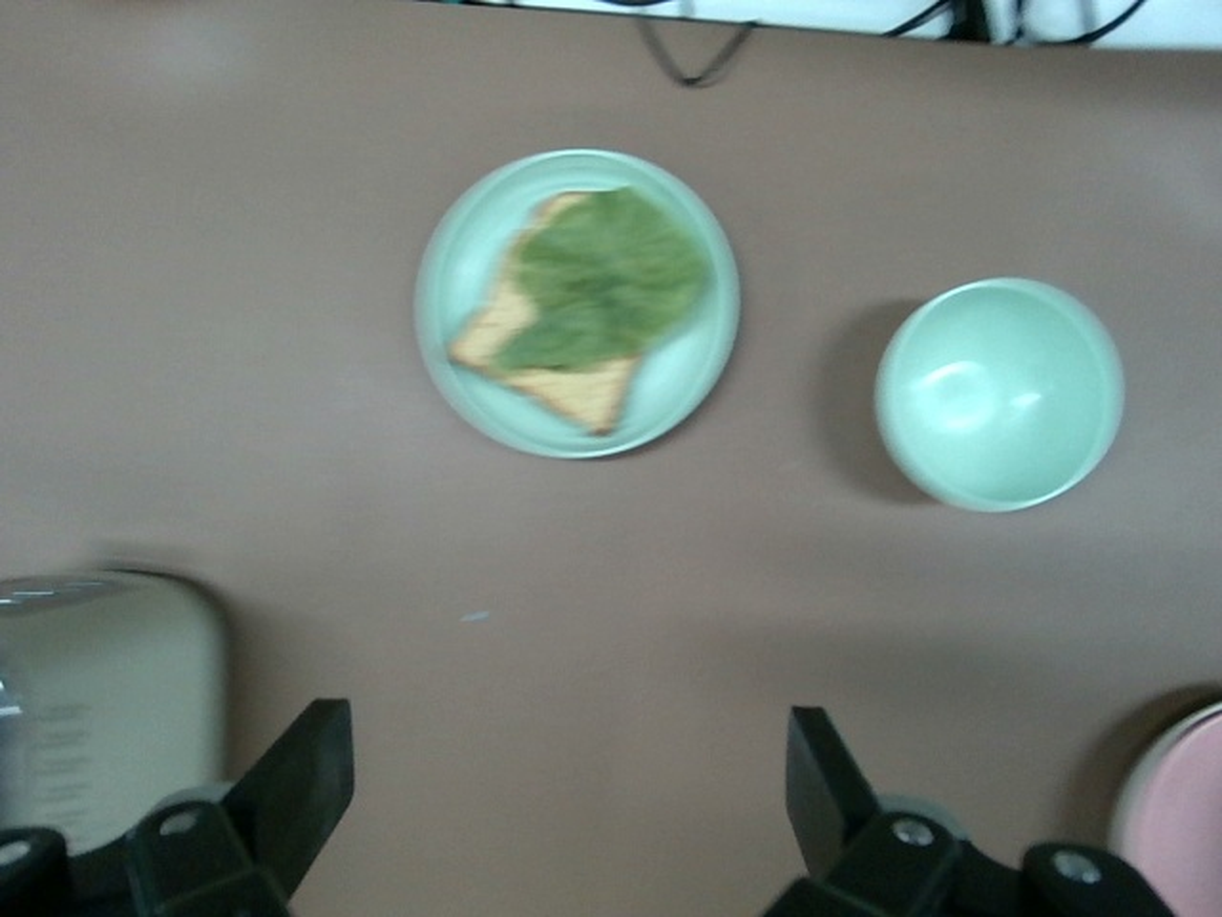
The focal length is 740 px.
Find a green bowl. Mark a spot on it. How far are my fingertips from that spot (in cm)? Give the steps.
Where the fingertips would meet: pixel (570, 746), depth ≈ 16.4 cm
Green bowl: pixel (1001, 392), depth ≈ 47.2 cm
Ahead = object depth - fingertip depth = 47.2 - 16.4 = 30.8 cm
Right of the fingertips ≈ 25.7 cm
Down from the fingertips ≈ -11.0 cm
Distance = sqrt(ahead^2 + right^2 + down^2) = sqrt(30.8^2 + 25.7^2 + (-11.0)^2) = 41.6 cm
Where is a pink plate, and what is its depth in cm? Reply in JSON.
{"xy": [1177, 810], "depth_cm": 45.5}
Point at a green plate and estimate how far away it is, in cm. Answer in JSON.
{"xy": [455, 287], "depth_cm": 48.5}
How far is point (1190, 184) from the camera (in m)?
0.476
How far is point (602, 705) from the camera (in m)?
0.492
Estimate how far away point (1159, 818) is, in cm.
45.4
